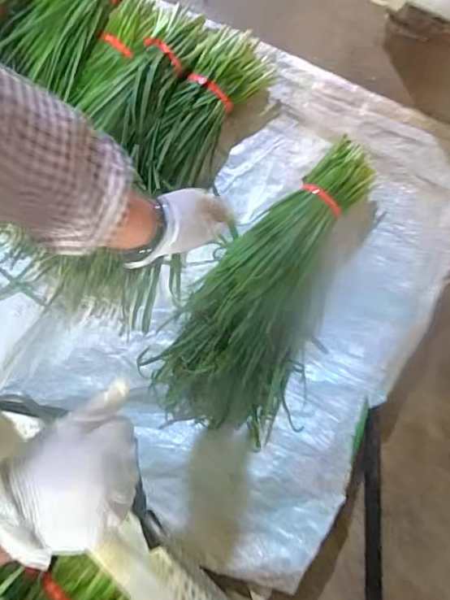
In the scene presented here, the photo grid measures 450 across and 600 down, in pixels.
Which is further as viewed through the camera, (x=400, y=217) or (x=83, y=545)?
(x=400, y=217)

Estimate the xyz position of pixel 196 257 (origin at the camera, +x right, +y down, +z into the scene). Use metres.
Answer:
(-0.047, -0.072, 0.799)

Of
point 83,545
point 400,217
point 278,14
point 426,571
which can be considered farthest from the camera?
point 278,14

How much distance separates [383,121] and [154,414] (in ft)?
2.156

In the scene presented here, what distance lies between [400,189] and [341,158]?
0.140 metres

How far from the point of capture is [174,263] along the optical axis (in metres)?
0.802

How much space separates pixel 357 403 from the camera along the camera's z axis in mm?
696

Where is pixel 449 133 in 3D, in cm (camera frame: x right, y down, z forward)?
(41.7, -30.8, 88.2)

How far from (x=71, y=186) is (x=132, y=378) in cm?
43.5

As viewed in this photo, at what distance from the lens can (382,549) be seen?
676mm

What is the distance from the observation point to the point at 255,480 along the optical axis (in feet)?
2.254

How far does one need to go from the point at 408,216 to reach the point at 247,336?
1.185ft

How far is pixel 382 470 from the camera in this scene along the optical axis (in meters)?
0.696

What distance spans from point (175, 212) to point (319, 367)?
37.8cm

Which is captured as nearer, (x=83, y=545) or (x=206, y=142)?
(x=83, y=545)

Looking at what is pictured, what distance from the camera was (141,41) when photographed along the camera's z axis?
843 mm

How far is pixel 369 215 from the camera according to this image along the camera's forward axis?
0.830 m

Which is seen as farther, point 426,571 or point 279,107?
point 279,107

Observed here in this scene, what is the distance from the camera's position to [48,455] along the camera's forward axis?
1.083 ft

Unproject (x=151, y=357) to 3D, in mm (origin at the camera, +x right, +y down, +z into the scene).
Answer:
(-116, 90, 749)

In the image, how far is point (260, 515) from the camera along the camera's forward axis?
2.204 feet

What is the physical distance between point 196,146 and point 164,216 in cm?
36.7

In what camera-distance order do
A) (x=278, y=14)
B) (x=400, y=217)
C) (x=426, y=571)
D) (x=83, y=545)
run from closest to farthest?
(x=83, y=545) < (x=426, y=571) < (x=400, y=217) < (x=278, y=14)
